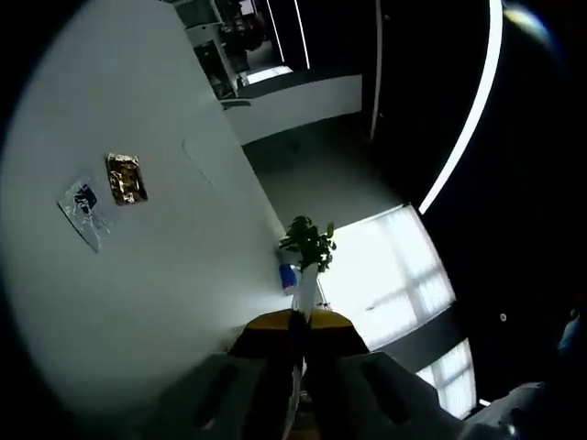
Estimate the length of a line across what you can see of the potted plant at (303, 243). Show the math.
Physical size ≈ 28.6 cm
Edge pixels: (284, 238), (331, 251)
Size in pixels = √((331 - 284)² + (251 - 238)²) = 49 px
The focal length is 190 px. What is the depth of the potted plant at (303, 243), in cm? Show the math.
Distance = focal length × physical size / size in pixels = 190 × 28.6 / 49 = 110.9 cm
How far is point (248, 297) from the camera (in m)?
0.436
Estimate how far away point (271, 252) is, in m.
0.951
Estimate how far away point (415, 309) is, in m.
2.107
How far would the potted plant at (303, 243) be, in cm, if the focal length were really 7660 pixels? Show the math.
Distance = focal length × physical size / size in pixels = 7660 × 28.6 / 49 = 4470.9 cm
